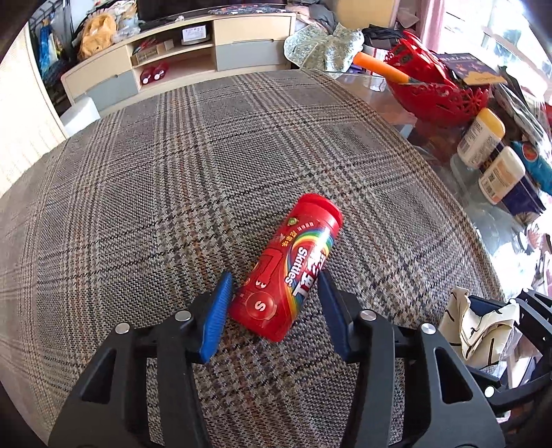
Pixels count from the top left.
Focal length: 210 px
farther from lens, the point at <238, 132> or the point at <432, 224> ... the point at <238, 132>
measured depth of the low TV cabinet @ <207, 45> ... 87.1 centimeters
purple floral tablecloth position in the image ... no purple floral tablecloth visible
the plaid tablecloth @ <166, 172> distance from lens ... 17.6 centimeters
